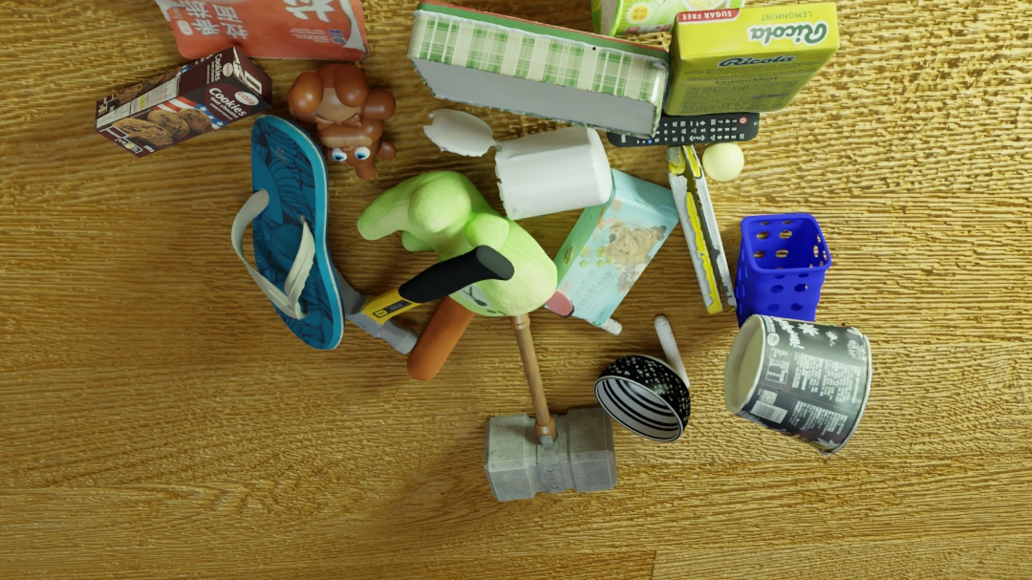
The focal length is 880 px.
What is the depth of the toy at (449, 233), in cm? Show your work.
Edge pixels: (388, 189), (549, 300)
Real size ≈ 19.3 cm
Size in the image = sqrt((549 - 388)^2 + (300 - 189)^2) = 196 px
Depth = focal length * real size / size in the image = 880 * 19.3 / 196 = 86.7 cm
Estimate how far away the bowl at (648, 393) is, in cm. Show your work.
Edge pixels: (596, 398), (690, 398)
Real size ≈ 11.5 cm
Size in the image = 690 - 596 = 94 px
Depth = focal length * real size / size in the image = 880 * 11.5 / 94 = 107.7 cm
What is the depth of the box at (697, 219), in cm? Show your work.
Edge pixels: (679, 146), (722, 311)
Real size ≈ 17.6 cm
Size in the image = sqrt((722 - 679)^2 + (311 - 146)^2) = 171 px
Depth = focal length * real size / size in the image = 880 * 17.6 / 171 = 90.6 cm
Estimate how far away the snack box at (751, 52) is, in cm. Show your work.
Edge pixels: (669, 57), (838, 46)
Real size ≈ 14.1 cm
Size in the image = sqrt((838 - 669)^2 + (57 - 46)^2) = 169 px
Depth = focal length * real size / size in the image = 880 * 14.1 / 169 = 73.4 cm
